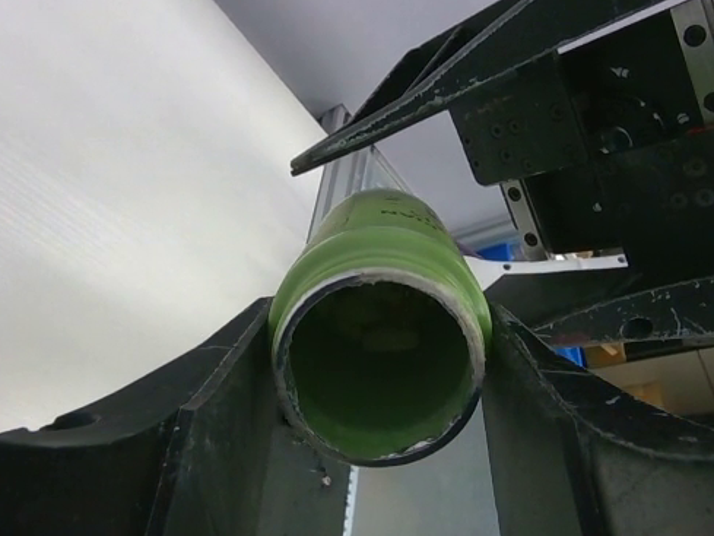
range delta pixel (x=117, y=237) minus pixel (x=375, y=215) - 0.27 meters
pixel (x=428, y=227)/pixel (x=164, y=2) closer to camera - pixel (x=428, y=227)
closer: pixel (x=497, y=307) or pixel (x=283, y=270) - pixel (x=497, y=307)
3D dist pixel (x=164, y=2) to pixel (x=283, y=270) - 0.27 meters
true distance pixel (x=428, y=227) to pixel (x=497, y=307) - 0.03 meters
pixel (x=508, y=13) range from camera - 0.16 meters
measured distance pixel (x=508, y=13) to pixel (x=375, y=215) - 0.08 meters
